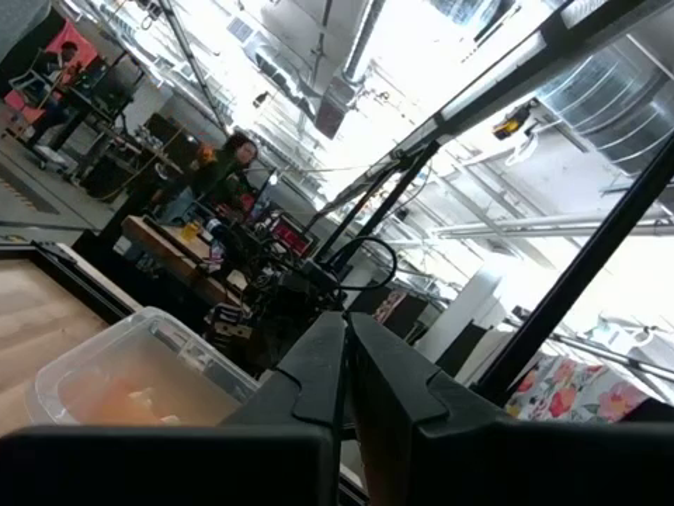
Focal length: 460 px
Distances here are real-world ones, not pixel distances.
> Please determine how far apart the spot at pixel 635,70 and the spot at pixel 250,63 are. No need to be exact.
~3.9m
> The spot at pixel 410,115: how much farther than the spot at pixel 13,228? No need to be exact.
~1.6m
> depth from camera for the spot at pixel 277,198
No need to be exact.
~5.3m
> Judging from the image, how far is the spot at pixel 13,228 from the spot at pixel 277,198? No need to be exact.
~2.8m
